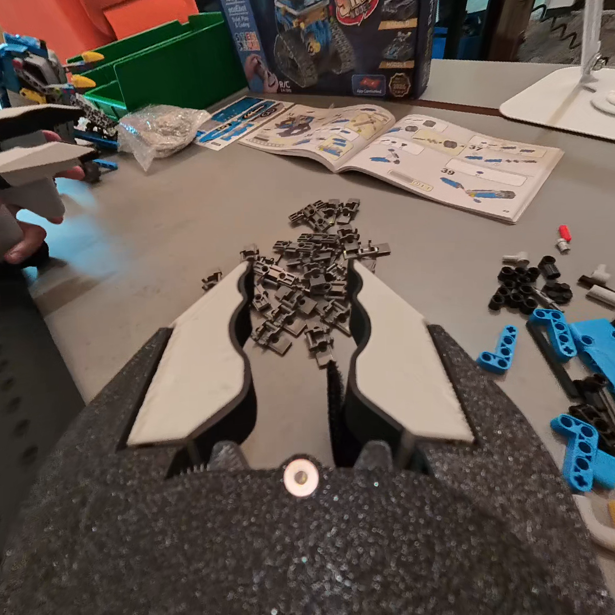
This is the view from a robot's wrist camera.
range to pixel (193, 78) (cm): 48
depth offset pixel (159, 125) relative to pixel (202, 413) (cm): 32
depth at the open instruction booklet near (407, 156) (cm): 30
